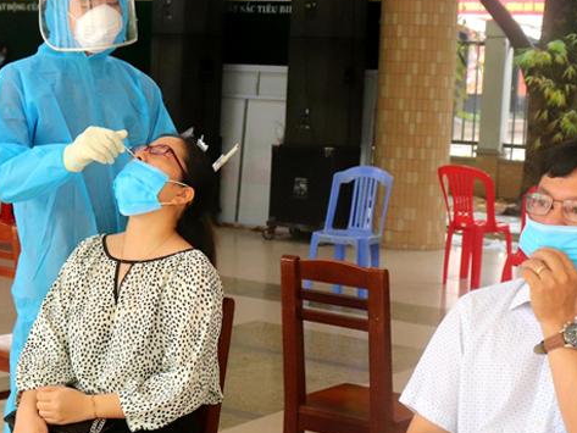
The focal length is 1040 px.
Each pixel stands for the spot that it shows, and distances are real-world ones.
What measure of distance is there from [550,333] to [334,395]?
130 centimetres

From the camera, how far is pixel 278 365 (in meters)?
4.72

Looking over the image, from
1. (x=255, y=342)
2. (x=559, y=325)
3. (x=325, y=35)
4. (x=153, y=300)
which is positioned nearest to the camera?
(x=559, y=325)

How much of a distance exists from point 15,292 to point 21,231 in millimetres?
156

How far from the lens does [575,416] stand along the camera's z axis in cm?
157

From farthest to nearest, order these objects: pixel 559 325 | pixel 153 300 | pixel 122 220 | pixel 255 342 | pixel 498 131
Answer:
pixel 498 131 → pixel 255 342 → pixel 122 220 → pixel 153 300 → pixel 559 325

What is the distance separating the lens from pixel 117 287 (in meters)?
2.34

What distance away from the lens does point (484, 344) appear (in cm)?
176

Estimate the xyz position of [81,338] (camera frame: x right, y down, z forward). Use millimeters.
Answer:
(-460, 271, 2325)

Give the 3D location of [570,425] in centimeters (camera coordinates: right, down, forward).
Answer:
(43, 32, 158)

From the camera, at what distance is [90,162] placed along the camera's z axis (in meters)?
2.60

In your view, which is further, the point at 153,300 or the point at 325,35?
the point at 325,35

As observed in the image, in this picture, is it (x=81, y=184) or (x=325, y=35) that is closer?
(x=81, y=184)

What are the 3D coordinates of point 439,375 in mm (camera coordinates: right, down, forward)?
(263, 275, 1793)

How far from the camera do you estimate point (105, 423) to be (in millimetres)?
2240

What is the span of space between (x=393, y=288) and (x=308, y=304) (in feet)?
3.27

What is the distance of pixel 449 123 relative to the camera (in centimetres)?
858

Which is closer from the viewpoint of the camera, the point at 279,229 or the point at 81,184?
the point at 81,184

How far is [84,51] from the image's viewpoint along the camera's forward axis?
264cm

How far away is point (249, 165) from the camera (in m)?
9.54

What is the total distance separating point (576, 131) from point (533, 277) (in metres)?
8.31

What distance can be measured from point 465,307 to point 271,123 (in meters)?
7.71

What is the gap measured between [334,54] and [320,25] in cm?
27
